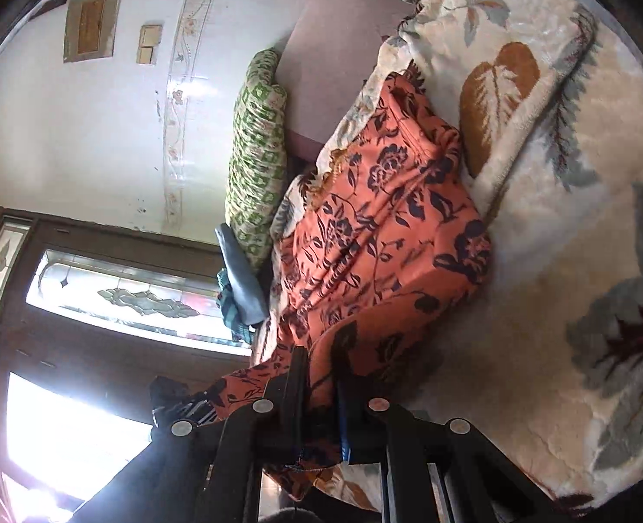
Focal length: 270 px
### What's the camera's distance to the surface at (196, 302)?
approximately 125.3cm

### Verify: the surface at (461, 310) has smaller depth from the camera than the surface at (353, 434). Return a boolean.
false

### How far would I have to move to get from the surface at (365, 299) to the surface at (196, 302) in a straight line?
approximately 119.1cm

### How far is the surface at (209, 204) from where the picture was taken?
approximately 128.1cm

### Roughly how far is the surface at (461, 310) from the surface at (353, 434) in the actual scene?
approximately 14.9cm

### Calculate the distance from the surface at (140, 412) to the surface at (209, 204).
approximately 108.3cm

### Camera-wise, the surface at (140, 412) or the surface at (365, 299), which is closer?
the surface at (365, 299)

